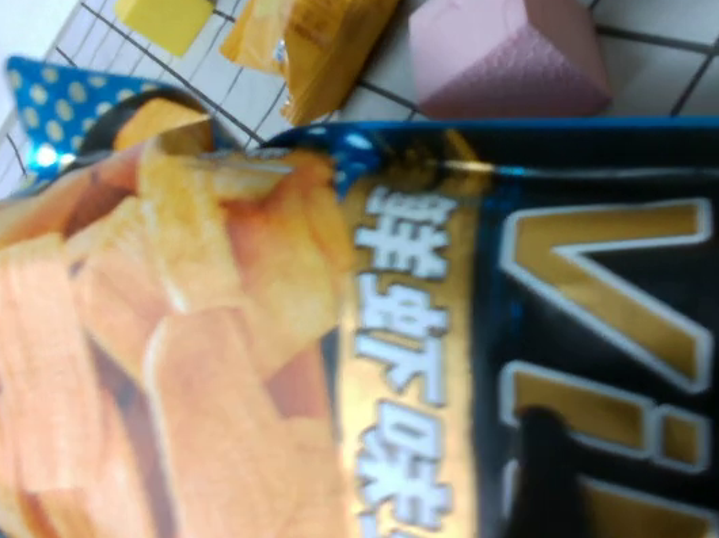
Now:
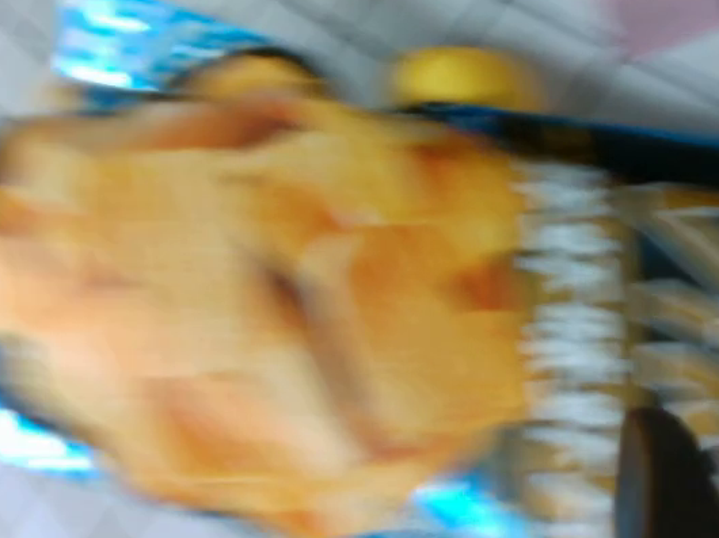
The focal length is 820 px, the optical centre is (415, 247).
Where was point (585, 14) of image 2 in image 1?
hidden
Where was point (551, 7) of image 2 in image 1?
hidden
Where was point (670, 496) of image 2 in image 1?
on the gripper
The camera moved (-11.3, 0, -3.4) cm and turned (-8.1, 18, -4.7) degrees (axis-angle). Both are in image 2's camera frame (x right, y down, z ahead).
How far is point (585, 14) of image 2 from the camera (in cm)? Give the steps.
Match in image 1: hidden, so can't triangulate
Depth ≈ 26.5 cm
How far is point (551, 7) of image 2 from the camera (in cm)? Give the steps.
Match in image 1: hidden, so can't triangulate
Depth ≈ 27.2 cm
